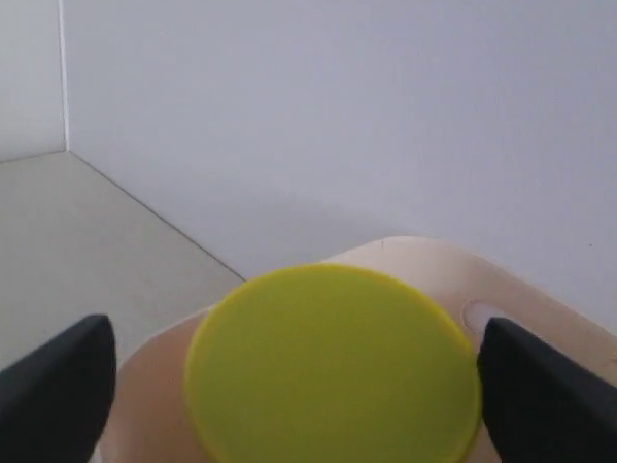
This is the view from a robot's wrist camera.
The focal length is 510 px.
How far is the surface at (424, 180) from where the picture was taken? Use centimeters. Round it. 35 centimeters.
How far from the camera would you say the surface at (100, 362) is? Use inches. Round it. Maybe 4 inches.
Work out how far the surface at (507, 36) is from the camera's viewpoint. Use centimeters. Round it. Estimated at 28 centimeters.
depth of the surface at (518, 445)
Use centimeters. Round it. That's 10 centimeters.
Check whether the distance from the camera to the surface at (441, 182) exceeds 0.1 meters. Yes.
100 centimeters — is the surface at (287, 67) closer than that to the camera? Yes.
